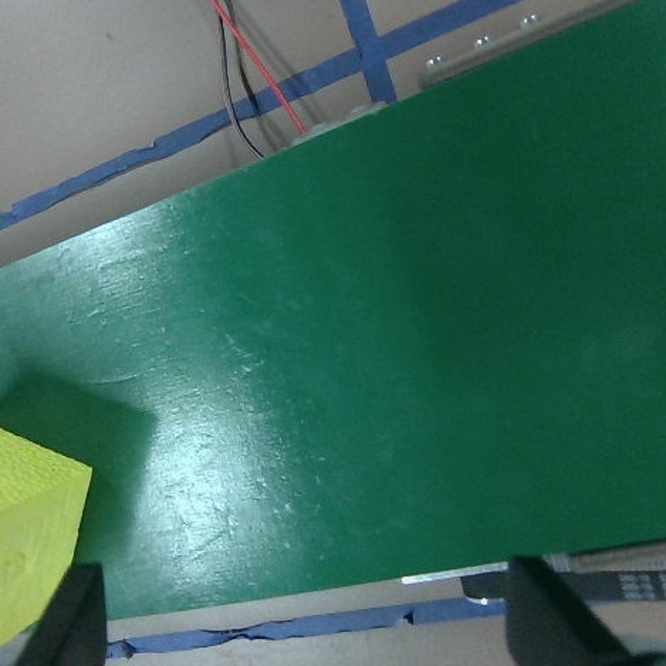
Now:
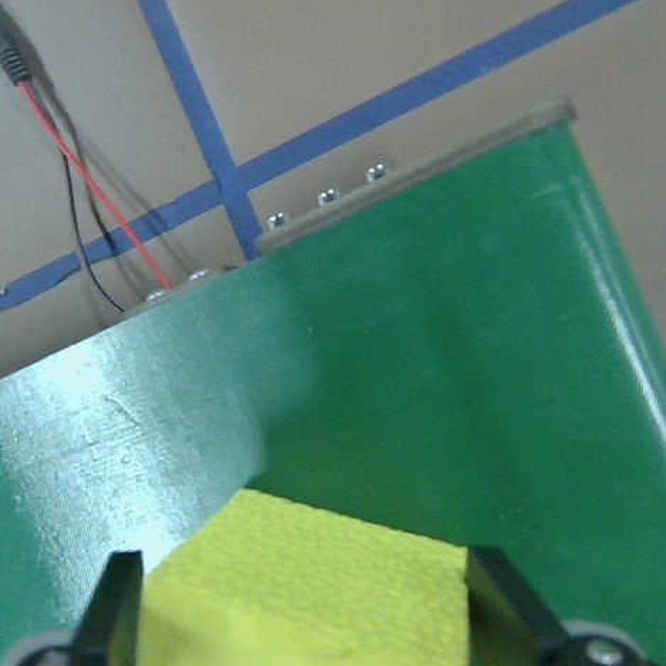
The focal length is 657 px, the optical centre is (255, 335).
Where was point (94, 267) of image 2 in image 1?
[241, 124]
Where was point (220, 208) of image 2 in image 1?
[359, 74]
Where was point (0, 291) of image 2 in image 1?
[149, 145]
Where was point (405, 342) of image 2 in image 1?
[543, 166]
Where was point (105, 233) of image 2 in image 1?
[250, 94]
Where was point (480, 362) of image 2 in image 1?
[607, 184]
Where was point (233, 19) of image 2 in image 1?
out of view
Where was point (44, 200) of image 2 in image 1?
[197, 63]
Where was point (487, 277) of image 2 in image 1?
[622, 111]
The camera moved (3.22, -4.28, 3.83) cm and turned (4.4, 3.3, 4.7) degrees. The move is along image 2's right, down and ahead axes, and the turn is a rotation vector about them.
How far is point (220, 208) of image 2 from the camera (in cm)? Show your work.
Match in image 1: (359, 74)
Lens distortion: small
With the camera's turn undone = (359, 74) rotated by (-4.4, -3.3, -4.7) degrees = (299, 126)
Disparity in y = 126 - 208 = -82 px
Pixels from centre = 126 - 335 = -209 px
Depth = (focal length * move down - pixels from centre * move ahead) / disparity = (657 * (-4.28) - (-209) * 3.83) / (-82) = (-2811.96 - (-800.47)) / (-82) = -2011.49 / (-82) = 24.5 cm
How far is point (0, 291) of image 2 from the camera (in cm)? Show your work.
Match in image 1: (149, 145)
Lens distortion: small
With the camera's turn undone = (149, 145) rotated by (-4.4, -3.3, -4.7) degrees = (99, 207)
Disparity in x = 99 - 0 = 99 px
Pixels from centre = 99 - 255 = -156 px
Depth = (focal length * move right - pixels from centre * move ahead) / disparity = (657 * 3.22 - (-156) * 3.83) / 99 = (2115.54 - (-597.48)) / 99 = 2713.02 / 99 = 27.4 cm
